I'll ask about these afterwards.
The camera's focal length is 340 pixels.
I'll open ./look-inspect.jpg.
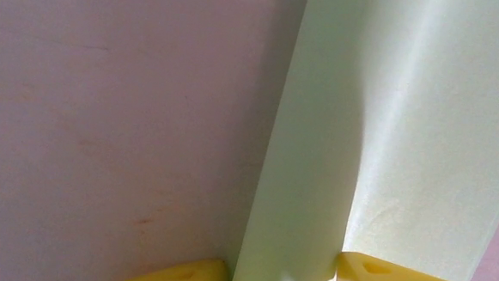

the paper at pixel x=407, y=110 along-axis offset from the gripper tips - 1.1 cm
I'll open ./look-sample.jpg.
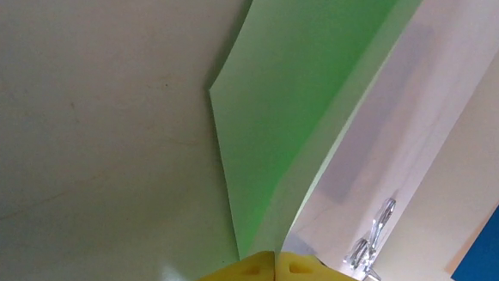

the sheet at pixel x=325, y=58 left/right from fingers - 1.3 cm to the right
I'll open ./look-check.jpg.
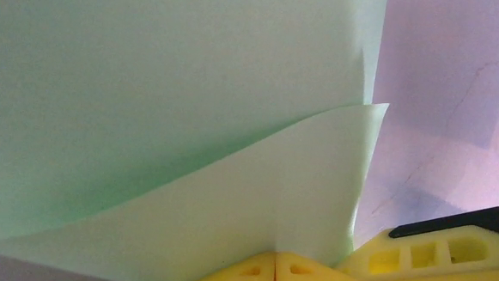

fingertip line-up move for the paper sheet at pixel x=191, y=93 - 1.6 cm to the left and 5.3 cm up
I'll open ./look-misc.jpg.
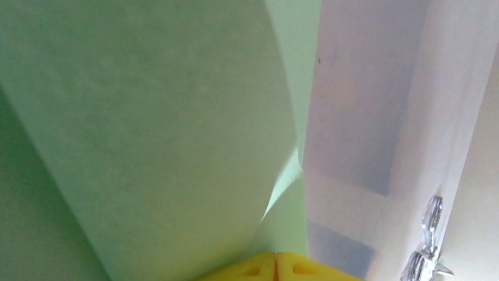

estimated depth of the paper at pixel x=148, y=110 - 5.6 cm
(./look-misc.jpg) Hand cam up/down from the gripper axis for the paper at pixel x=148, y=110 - Up
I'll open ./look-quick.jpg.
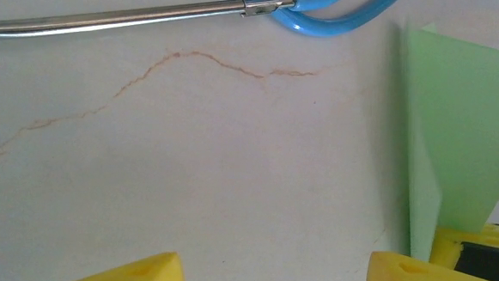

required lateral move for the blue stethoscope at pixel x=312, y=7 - Right
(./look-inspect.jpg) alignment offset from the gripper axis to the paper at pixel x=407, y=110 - 3.3 cm to the right and 4.3 cm up
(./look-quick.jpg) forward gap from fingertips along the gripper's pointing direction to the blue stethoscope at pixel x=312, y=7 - 8.4 cm
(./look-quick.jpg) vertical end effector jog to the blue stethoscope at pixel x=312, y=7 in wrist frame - 6.2 cm up
